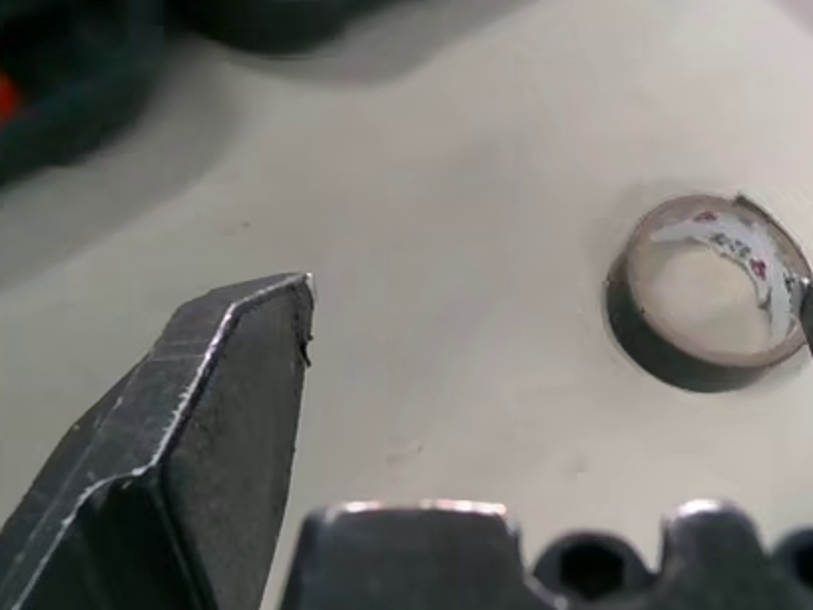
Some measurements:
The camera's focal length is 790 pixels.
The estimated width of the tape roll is 48mm.
